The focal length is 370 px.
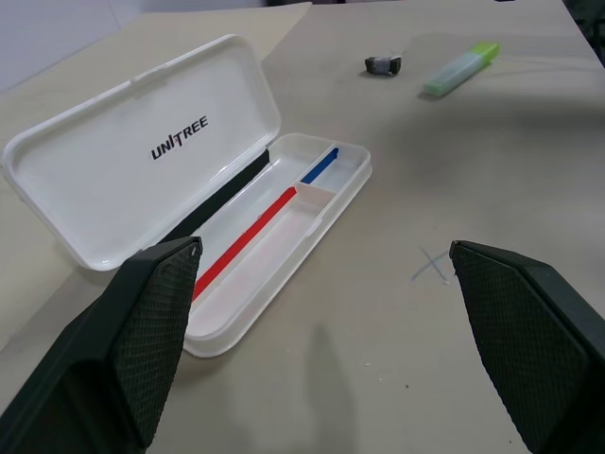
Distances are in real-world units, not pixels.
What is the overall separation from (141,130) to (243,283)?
0.114 metres

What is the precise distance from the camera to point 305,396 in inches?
7.10

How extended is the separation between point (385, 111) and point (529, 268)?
313mm

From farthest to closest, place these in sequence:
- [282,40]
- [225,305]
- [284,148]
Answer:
[282,40], [284,148], [225,305]

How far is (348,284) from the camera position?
0.738 ft

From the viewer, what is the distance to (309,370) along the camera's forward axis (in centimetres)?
19.0

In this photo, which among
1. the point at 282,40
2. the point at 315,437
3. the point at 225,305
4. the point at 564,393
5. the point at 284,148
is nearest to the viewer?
the point at 564,393

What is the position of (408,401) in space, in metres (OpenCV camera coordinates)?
(0.049, 0.079, 0.170)

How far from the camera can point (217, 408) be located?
182 mm

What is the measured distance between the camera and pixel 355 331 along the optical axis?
201 millimetres

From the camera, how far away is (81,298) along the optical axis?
24.8 centimetres

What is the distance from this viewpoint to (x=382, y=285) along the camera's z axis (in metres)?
0.221

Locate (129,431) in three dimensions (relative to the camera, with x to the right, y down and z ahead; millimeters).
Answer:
(-30, 36, 64)

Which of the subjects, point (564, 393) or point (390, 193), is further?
point (390, 193)

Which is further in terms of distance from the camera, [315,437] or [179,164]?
[179,164]

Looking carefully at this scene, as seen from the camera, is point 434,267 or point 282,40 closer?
point 434,267

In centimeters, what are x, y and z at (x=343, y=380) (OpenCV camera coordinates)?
(2.0, 7.5, 18.3)

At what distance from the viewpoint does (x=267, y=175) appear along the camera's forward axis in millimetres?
314

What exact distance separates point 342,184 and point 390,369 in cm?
14.7

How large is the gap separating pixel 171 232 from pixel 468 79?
336mm

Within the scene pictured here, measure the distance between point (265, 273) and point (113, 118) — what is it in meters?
0.128

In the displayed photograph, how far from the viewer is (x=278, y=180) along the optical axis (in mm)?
309

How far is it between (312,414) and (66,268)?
0.211m
